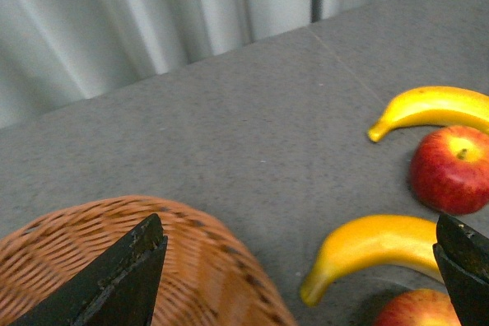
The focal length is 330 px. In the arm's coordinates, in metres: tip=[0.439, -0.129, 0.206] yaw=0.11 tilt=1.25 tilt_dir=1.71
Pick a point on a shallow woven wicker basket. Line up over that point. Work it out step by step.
Shallow woven wicker basket: pixel (216, 296)
Where the gripper would land: (295, 318)
Gap right in the image ≈ -0.055 m
Gap up in the image ≈ 0.023 m
Image right, in the arm's axes = (cos(yaw), sin(yaw)) = (cos(0.11), sin(0.11)) = (0.994, 0.110)
Image up, in the arm's axes = (-sin(yaw), cos(yaw)) = (-0.110, 0.994)
Move = gap right × image right + gap up × image up = -0.055 × (0.994, 0.110) + 0.023 × (-0.110, 0.994) = (-0.057, 0.017) m
Target = tip + move = (0.439, -0.129) + (-0.057, 0.017) = (0.382, -0.112) m
Length of the move = √((-0.057)² + 0.017²) = 0.059 m
Lined up before moving (within 0.02 m)? 0.059 ≥ 0.02, so no
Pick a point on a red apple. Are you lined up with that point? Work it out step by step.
Red apple: pixel (458, 165)
Where the gripper would land: (295, 318)
Gap right in the image ≈ 0.128 m
Gap up in the image ≈ 0.103 m
Image right, in the arm's axes = (cos(yaw), sin(yaw)) = (cos(0.11), sin(0.11)) = (0.994, 0.110)
Image up, in the arm's axes = (-sin(yaw), cos(yaw)) = (-0.110, 0.994)
Move = gap right × image right + gap up × image up = 0.128 × (0.994, 0.110) + 0.103 × (-0.110, 0.994) = (0.116, 0.116) m
Target = tip + move = (0.439, -0.129) + (0.116, 0.116) = (0.555, -0.013) m
Length of the move = √(0.116² + 0.116²) = 0.164 m
Lined up (within 0.02 m)? 0.164 ≥ 0.02, so no
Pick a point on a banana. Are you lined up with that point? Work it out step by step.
Banana: pixel (436, 105)
Where the gripper would land: (295, 318)
Gap right in the image ≈ 0.153 m
Gap up in the image ≈ 0.198 m
Image right, in the arm's axes = (cos(yaw), sin(yaw)) = (cos(0.11), sin(0.11)) = (0.994, 0.110)
Image up, in the arm's axes = (-sin(yaw), cos(yaw)) = (-0.110, 0.994)
Move = gap right × image right + gap up × image up = 0.153 × (0.994, 0.110) + 0.198 × (-0.110, 0.994) = (0.130, 0.214) m
Target = tip + move = (0.439, -0.129) + (0.130, 0.214) = (0.569, 0.085) m
Length of the move = √(0.130² + 0.214²) = 0.250 m
Lined up (within 0.02 m)? 0.250 ≥ 0.02, so no
